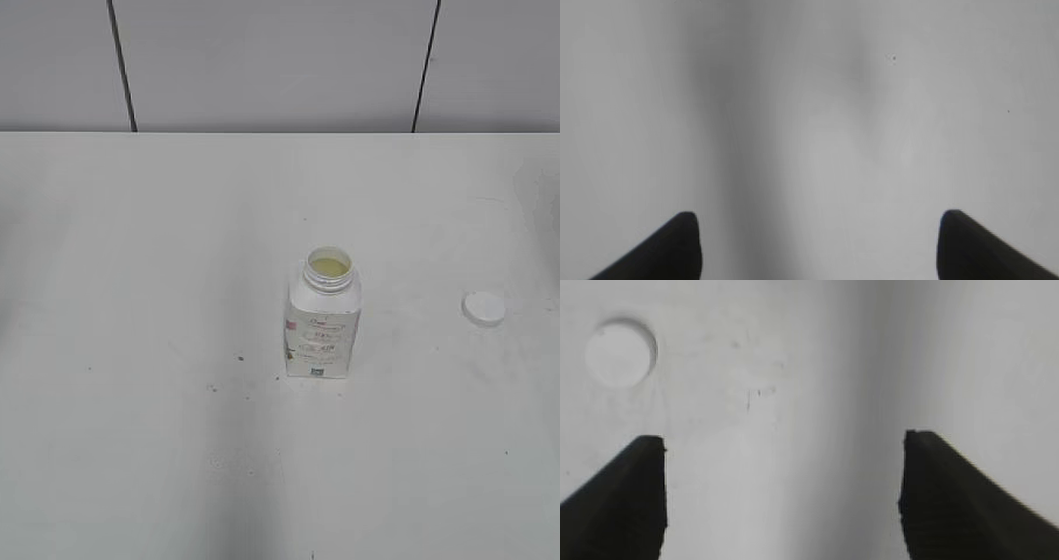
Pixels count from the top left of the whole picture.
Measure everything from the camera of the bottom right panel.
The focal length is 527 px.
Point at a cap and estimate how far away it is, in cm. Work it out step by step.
Position in the image: (622, 351)
Edge pixels: (585, 352), (657, 352)
Apparent size = 657 − 585 = 72 px
Real size ≈ 4.3 cm
Depth = focal length × real size / apparent size = 527 × 4.3 / 72 = 31.5 cm
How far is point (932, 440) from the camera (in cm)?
11.3
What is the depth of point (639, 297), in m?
0.31
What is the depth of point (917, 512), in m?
0.11
